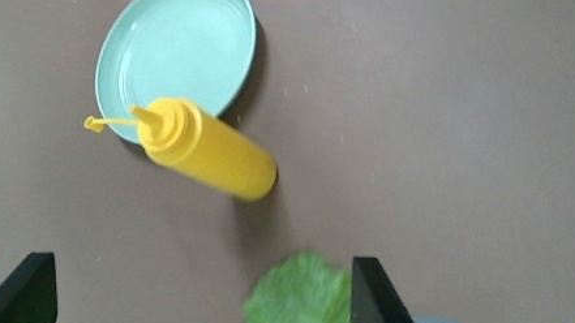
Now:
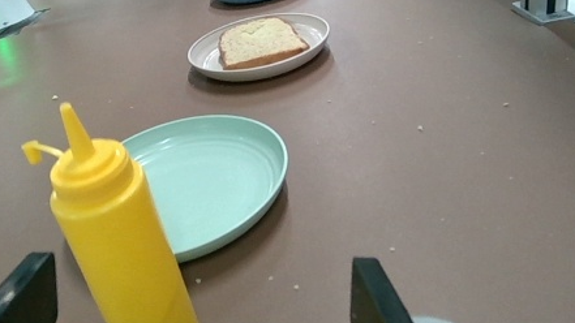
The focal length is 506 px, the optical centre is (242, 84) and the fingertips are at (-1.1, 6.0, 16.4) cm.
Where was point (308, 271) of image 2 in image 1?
[307, 73]
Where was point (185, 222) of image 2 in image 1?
[199, 83]
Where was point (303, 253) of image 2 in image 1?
[296, 61]
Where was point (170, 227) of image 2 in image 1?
[192, 93]
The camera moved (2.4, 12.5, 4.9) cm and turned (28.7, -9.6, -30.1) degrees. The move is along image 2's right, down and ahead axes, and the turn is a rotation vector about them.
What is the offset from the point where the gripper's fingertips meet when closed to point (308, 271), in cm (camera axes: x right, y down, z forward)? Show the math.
Match in image 1: (307, 73)
Lens distortion: small
With the camera's turn undone = (307, 73) rotated by (-28.7, 9.6, 30.1) degrees = (331, 408)
Shift in y = 408 - 271 = 137 px
Pixels from centre = 408 - 84 = 324 px
Depth = (focal length · move down - pixels from centre · move ahead) / shift = (506 · 12.5 - 324 · 4.9) / 137 = (6325 - 1587.6) / 137 = 4737.4 / 137 = 34.6 cm
Right of the camera = (x - centre x) · depth / focal length = (308 - 242) · 34.6 / 506 = 4.5 cm
Down from the camera = (y - centre y) · depth / focal length = (271 - 84) · 34.6 / 506 = 12.8 cm
From the fingertips = (right, down, depth) - fingertips = (4.5, 12.8, 34.6) - (-1.1, 6.0, 16.4) = (5.6, 6.8, 18.2) cm
Would closing now pinch that exact spot? no
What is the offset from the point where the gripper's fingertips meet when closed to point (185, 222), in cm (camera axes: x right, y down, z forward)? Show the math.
Match in image 1: (199, 83)
Lens distortion: small
With the camera's turn undone = (199, 83) rotated by (-28.7, 9.6, 30.1) degrees = (217, 345)
Shift in y = 345 - 222 = 123 px
Pixels from centre = 345 - 84 = 261 px
Depth = (focal length · move down - pixels from centre · move ahead) / shift = (506 · 12.5 - 261 · 4.9) / 123 = (6325 - 1278.9) / 123 = 5046.1 / 123 = 41.0 cm
Right of the camera = (x - centre x) · depth / focal length = (185 - 242) · 41.0 / 506 = -4.6 cm
Down from the camera = (y - centre y) · depth / focal length = (222 - 84) · 41.0 / 506 = 11.2 cm
From the fingertips = (right, down, depth) - fingertips = (-4.6, 11.2, 41.0) - (-1.1, 6.0, 16.4) = (-3.5, 5.2, 24.6) cm
Would closing now pinch that exact spot? no
